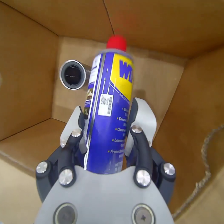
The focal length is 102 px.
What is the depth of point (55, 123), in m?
0.263
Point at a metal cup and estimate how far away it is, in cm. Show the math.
Location: (73, 73)
Opposite edges: (69, 89), (76, 60)
Size in the image = √((76 - 69)² + (89 - 60)²) = 30 px
Actual size ≈ 5.1 cm
Depth = focal length × actual size / size in the image = 102 × 5.1 / 30 = 17.3 cm
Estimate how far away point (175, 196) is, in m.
0.114
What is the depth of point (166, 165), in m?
0.069
